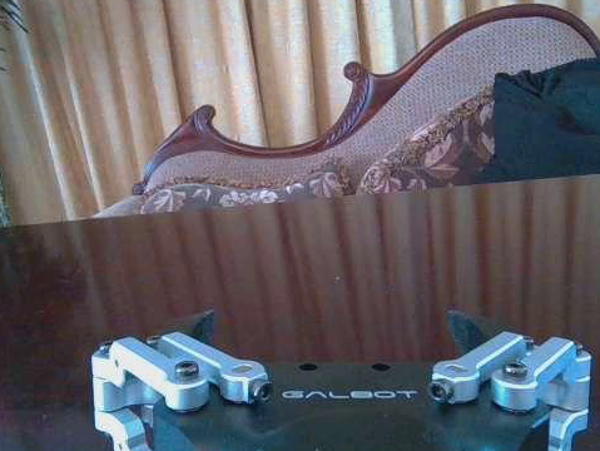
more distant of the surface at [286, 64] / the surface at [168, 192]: surface at [286, 64]
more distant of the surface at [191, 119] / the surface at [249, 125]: surface at [249, 125]
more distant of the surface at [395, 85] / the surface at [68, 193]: surface at [68, 193]
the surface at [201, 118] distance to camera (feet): 5.9
